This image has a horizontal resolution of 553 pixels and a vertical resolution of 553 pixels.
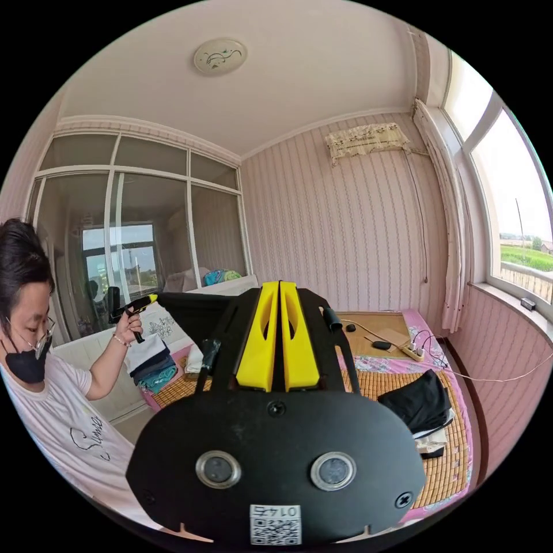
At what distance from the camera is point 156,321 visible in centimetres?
143.3

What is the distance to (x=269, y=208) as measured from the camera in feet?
8.43

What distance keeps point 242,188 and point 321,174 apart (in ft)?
5.17

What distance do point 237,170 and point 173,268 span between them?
2286 millimetres

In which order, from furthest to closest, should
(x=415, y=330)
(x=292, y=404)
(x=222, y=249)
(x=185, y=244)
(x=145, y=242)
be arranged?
(x=222, y=249)
(x=185, y=244)
(x=145, y=242)
(x=415, y=330)
(x=292, y=404)

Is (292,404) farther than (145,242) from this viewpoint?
No

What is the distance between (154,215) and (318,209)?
7.596 feet

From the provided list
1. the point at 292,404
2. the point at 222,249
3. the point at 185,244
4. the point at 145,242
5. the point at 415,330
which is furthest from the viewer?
the point at 222,249

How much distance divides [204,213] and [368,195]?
2.53 m

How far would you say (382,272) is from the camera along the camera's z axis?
187.2cm

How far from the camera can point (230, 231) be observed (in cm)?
284.9

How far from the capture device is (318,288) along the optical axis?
2376mm

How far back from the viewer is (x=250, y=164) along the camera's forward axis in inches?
103.09

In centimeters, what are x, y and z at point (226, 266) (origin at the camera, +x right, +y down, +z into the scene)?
(-96.1, -30.8, 286.8)

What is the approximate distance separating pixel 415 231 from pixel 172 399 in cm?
295.5

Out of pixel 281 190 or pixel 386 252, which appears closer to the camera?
pixel 386 252

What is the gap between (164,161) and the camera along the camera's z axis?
63.51 inches

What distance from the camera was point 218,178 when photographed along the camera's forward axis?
2.50m

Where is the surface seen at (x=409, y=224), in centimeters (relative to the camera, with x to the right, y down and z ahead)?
(163.6, -74.5, 157.0)

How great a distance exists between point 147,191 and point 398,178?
3317 mm

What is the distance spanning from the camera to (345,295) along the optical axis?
7.183 ft

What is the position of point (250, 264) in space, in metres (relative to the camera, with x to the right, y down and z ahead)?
(-0.519, -0.356, 2.977)
